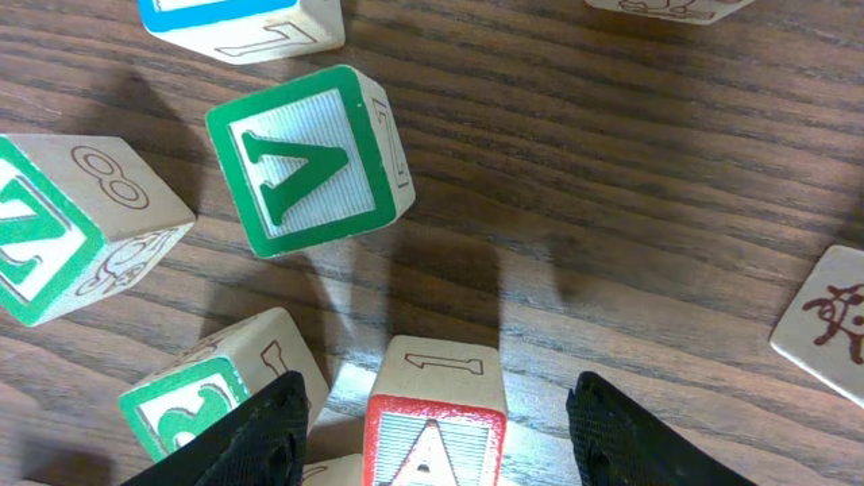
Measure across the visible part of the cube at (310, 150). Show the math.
Real span ~ 2.9 cm
Endpoints: (287, 84), (340, 238)
Apparent span = sqrt((340 - 287)**2 + (238 - 84)**2) = 163 px
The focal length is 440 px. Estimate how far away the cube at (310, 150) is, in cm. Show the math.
Depth = focal length * real span / apparent span = 440 * 2.9 / 163 = 7.8 cm
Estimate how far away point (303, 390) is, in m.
0.10
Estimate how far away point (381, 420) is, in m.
0.09
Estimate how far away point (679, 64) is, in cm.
10.1
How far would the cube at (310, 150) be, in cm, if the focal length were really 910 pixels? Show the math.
Depth = focal length * real span / apparent span = 910 * 2.9 / 163 = 16.2 cm
